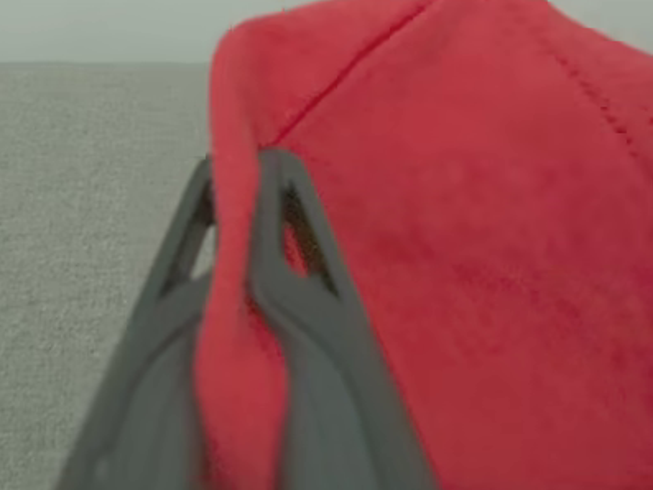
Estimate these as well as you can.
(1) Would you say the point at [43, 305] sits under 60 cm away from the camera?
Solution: Yes
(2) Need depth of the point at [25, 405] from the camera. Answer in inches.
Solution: About 8.6 in
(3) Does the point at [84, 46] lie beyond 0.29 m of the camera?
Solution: Yes
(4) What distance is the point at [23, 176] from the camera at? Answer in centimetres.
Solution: About 29.9 cm
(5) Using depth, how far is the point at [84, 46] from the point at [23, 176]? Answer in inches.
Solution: About 10.6 in
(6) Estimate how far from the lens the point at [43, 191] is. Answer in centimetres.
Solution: About 29.1 cm
